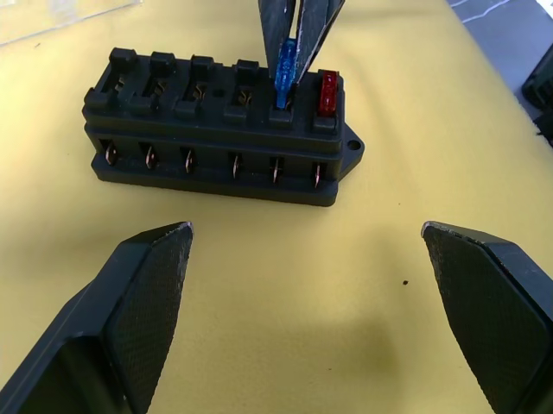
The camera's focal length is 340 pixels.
**Question:** what depth is the spot at (x=225, y=377) at
[A] 5 centimetres
[B] 10 centimetres
**Answer:** B

**Question:** how far away is the spot at (x=375, y=283) from the camera in this shot
[A] 11 centimetres
[B] 16 centimetres
**Answer:** A

**Question:** Now find how far the spot at (x=504, y=74) is from the spot at (x=528, y=289).
[A] 16 centimetres
[B] 8 centimetres
**Answer:** A

**Question:** how far away is the spot at (x=373, y=187) from the camera in this shot
[A] 7 centimetres
[B] 14 centimetres
[C] 2 centimetres
[D] 4 centimetres
**Answer:** B

**Question:** I wonder if the spot at (x=98, y=14) is further away from the camera than the spot at (x=528, y=289).
[A] No
[B] Yes
**Answer:** B

**Question:** Let me know whether the spot at (x=504, y=74) is farther from the camera than 32 centimetres.
[A] Yes
[B] No
**Answer:** B

**Question:** So how far away from us is the spot at (x=214, y=184) in this picture?
[A] 7 centimetres
[B] 13 centimetres
**Answer:** B

**Question:** Any idea how far the spot at (x=225, y=377) is from the spot at (x=375, y=283)?
[A] 3 centimetres
[B] 2 centimetres
[C] 6 centimetres
**Answer:** C

